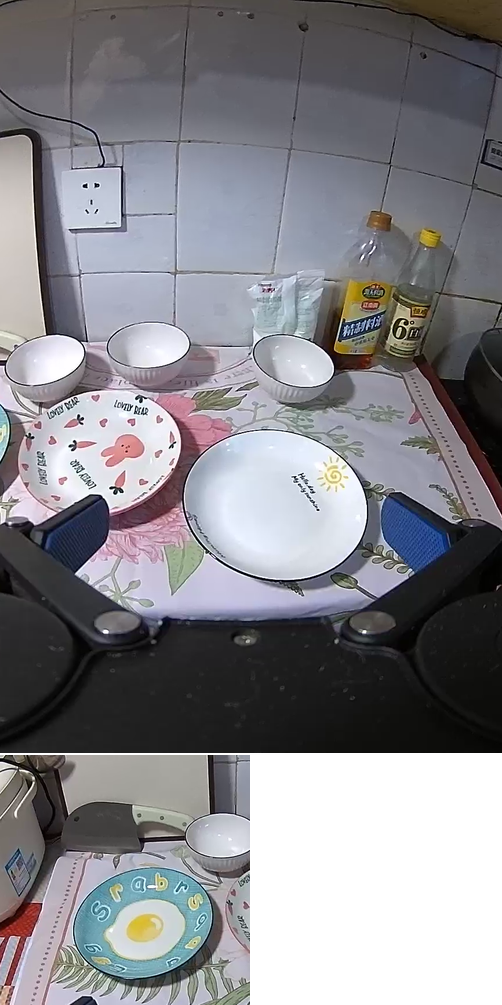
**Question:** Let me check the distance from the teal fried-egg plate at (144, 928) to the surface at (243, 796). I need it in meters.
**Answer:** approximately 0.320 m

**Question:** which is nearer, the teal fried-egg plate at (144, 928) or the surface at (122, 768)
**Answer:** the teal fried-egg plate at (144, 928)

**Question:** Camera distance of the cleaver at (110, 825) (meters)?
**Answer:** approximately 0.636 m

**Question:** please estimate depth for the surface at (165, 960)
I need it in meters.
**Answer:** approximately 0.457 m

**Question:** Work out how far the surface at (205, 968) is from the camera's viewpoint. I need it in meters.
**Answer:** approximately 0.442 m

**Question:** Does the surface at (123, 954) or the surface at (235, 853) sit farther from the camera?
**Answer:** the surface at (235, 853)

